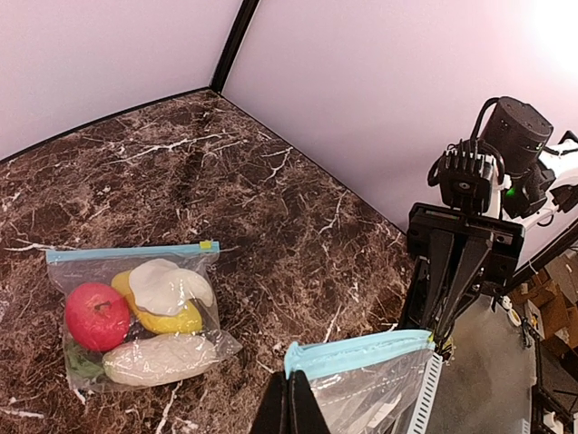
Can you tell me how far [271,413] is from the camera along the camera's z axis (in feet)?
0.22

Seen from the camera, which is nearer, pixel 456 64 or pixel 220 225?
pixel 220 225

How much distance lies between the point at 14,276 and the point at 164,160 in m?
0.34

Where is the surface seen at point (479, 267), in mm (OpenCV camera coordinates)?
(138, 36, 195)

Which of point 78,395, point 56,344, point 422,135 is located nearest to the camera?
point 78,395

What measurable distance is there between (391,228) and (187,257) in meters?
0.52

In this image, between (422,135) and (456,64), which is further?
(422,135)

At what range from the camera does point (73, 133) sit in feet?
1.60

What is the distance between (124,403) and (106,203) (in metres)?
0.30

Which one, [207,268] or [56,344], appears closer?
[56,344]

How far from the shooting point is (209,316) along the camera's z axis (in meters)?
0.36

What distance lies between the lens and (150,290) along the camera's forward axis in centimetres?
30.4

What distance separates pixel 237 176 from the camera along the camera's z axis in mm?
607

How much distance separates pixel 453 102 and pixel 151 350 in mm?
715

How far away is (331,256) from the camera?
57.4cm

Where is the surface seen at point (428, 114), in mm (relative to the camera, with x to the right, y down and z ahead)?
(320, -233, 639)

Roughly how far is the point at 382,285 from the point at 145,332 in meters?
0.43

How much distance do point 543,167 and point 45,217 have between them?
0.67 meters

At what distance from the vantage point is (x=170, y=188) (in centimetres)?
51.0

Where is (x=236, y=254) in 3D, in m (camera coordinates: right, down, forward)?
(-0.083, 0.059, 0.484)

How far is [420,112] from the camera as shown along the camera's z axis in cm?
64.6

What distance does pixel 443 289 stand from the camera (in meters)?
0.21

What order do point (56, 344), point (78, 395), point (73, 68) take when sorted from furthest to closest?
point (73, 68)
point (56, 344)
point (78, 395)
